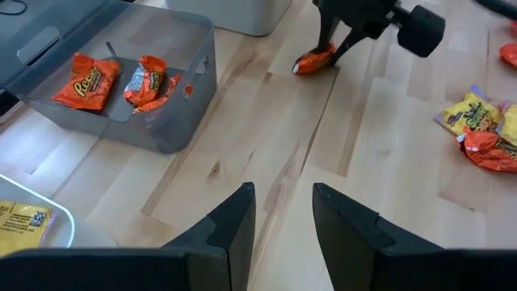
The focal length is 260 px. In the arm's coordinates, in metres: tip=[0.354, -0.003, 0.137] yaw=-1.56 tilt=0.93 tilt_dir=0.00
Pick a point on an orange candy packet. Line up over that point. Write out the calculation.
Orange candy packet: pixel (490, 152)
Going straight down, the gripper lands at: (271, 259)
Error right in the picture ≈ 0.222 m
Error up in the picture ≈ 0.097 m
Picture right, in the arm's axes = (cos(yaw), sin(yaw)) = (cos(-1.56), sin(-1.56)) = (0.011, -1.000)
Picture up, in the arm's axes = (-sin(yaw), cos(yaw)) = (1.000, 0.011)
Move = error right · picture right + error up · picture up = 0.222 · (0.011, -1.000) + 0.097 · (1.000, 0.011) = (0.099, -0.221) m
Goal = tip + move = (0.354, -0.003) + (0.099, -0.221) = (0.453, -0.224) m
Distance to move = √(0.099² + (-0.221)²) = 0.242 m
Lined up already (within 0.02 m)? 0.242 ≥ 0.02, so no
